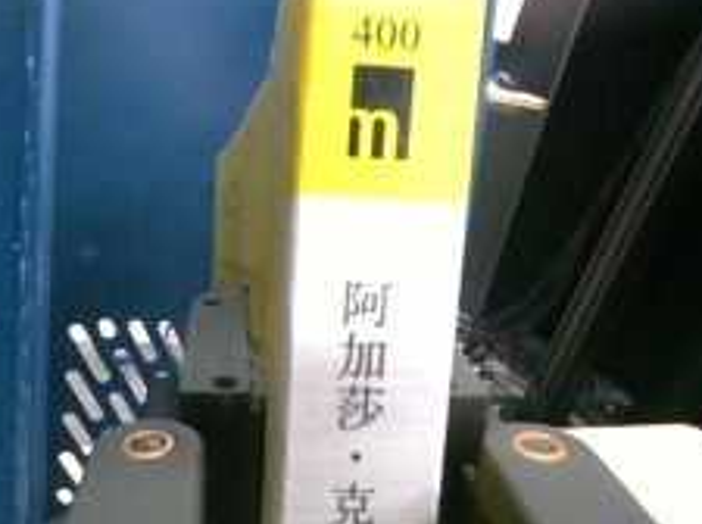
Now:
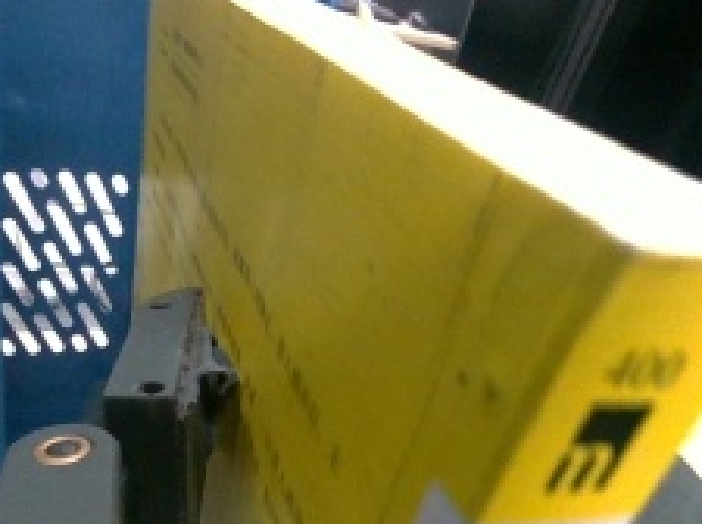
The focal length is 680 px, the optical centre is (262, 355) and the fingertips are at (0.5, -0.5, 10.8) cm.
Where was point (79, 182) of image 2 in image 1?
[150, 330]
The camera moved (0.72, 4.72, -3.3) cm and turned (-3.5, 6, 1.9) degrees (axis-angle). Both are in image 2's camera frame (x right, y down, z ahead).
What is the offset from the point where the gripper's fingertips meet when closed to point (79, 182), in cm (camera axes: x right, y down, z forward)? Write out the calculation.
In image 1: (150, 330)
Lens distortion: small
Without the rotation = (150, 330) rotated by (3.5, -6, -1.9) degrees = (73, 292)
Parallax in y = 292 - 182 = 110 px
Pixels from centre = 292 - 355 = -63 px
Depth = (focal length × move down - pixels from centre × move ahead) / parallax = (680 × 4.72 - (-63) × (-3.3)) / 110 = (3209.6 - 207.9) / 110 = 3001.7 / 110 = 27.3 cm
Right of the camera = (x - centre x) × depth / focal length = (79 - 262) × 27.3 / 680 = -7.3 cm
Down from the camera = (y - centre y) × depth / focal length = (182 - 355) × 27.3 / 680 = -6.9 cm
Offset = (right, down, depth) - fingertips = (-7.3, -6.9, 27.3) - (0.5, -0.5, 10.8) = (-7.8, -6.4, 16.5) cm
Between the fingers? no
